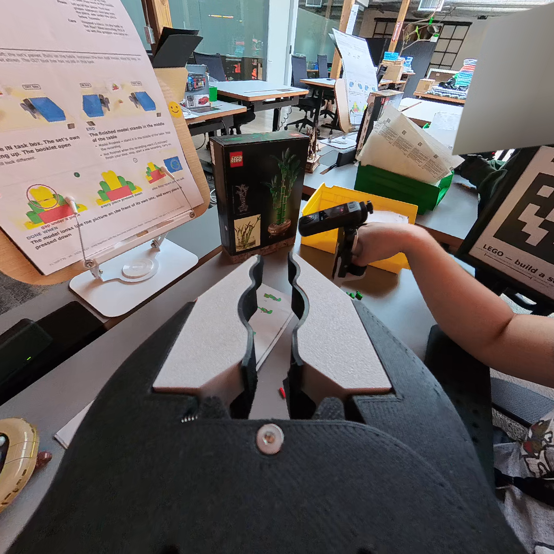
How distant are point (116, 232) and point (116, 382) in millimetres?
380

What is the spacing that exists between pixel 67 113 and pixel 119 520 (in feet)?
1.456

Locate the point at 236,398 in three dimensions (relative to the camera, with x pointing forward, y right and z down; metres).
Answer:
(0.350, -0.061, 0.184)

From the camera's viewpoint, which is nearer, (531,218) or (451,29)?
(531,218)

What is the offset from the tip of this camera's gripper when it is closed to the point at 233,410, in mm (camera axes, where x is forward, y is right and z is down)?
(189, -64, 210)

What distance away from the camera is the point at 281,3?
16.138 ft

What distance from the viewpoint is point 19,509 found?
25.5 cm

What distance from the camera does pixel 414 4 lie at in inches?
196.01

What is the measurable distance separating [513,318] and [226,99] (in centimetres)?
272.3

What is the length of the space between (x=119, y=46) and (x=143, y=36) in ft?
11.131

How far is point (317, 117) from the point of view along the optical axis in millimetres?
3798

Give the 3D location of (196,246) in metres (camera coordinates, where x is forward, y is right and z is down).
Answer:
(0.606, -0.210, -0.079)

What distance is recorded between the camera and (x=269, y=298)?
502mm

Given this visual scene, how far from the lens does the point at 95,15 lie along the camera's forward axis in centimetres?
31.5

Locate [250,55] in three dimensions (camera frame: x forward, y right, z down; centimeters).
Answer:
(489.0, -54.9, -466.5)

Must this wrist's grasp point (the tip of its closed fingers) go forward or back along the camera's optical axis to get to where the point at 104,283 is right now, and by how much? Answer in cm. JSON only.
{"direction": "forward", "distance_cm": 33.5}

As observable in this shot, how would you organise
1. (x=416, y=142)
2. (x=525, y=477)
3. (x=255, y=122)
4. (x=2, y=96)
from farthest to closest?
(x=255, y=122)
(x=416, y=142)
(x=525, y=477)
(x=2, y=96)

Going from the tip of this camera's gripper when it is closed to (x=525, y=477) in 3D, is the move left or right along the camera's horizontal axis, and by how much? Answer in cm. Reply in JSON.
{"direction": "right", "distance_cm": 31.1}

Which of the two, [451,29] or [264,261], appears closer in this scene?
[264,261]

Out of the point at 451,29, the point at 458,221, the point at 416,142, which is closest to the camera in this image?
the point at 416,142

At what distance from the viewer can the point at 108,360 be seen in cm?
37.8

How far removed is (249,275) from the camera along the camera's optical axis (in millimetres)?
112

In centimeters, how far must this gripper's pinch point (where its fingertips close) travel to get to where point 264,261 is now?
43.6

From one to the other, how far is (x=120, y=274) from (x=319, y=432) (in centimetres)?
57.3

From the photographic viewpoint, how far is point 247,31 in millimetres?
4579

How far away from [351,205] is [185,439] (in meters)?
0.410

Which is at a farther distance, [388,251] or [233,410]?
[388,251]
